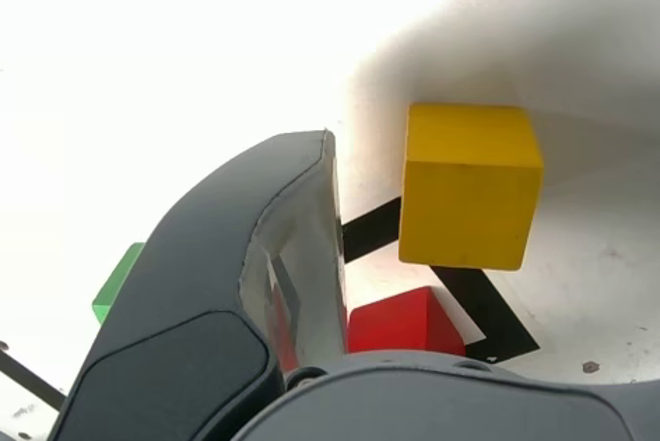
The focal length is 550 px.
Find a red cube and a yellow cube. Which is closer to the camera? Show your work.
Red cube: pixel (410, 319), depth: about 23.0 cm
Yellow cube: pixel (473, 178), depth: about 16.1 cm
Compare the depths: 16.1 < 23.0
Closer to the camera: yellow cube
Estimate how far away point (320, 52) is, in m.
0.188
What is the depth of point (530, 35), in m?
0.174
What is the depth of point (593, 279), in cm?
22.5
